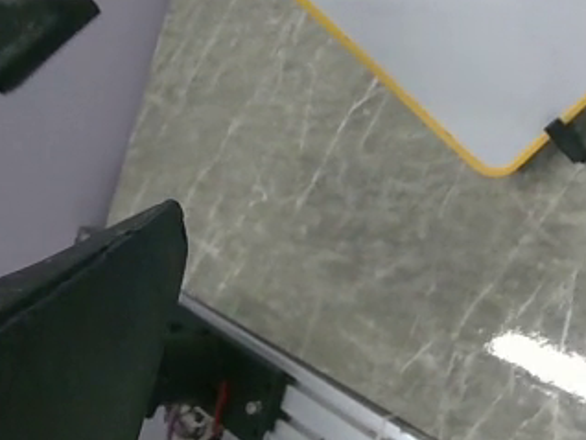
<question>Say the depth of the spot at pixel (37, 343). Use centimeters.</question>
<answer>about 10.1 centimeters</answer>
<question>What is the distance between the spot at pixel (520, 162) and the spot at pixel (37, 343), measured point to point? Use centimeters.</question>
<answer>about 41.6 centimeters</answer>
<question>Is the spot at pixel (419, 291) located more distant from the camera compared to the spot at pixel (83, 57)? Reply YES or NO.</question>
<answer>NO</answer>
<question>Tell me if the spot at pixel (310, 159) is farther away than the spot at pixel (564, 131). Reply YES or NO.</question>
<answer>YES</answer>
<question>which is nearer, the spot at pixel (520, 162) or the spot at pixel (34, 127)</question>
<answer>the spot at pixel (520, 162)</answer>
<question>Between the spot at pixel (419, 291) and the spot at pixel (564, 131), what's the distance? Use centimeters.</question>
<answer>about 17.4 centimeters</answer>
